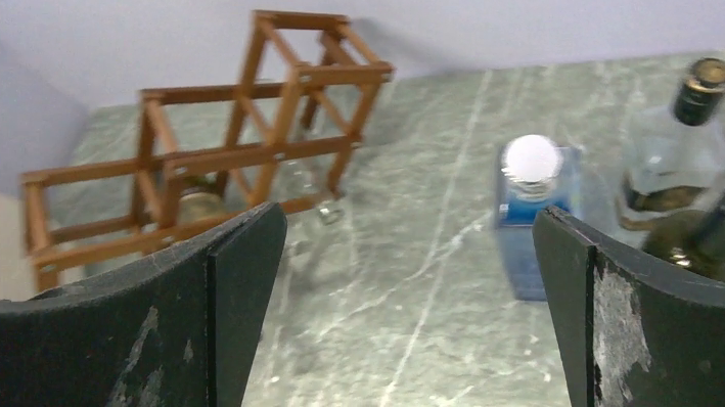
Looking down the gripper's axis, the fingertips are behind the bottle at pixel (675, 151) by 15.3 cm.
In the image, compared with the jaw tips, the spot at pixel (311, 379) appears lower.
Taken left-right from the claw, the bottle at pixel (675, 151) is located 20.6 cm right.
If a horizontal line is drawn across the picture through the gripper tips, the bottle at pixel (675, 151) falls above it.
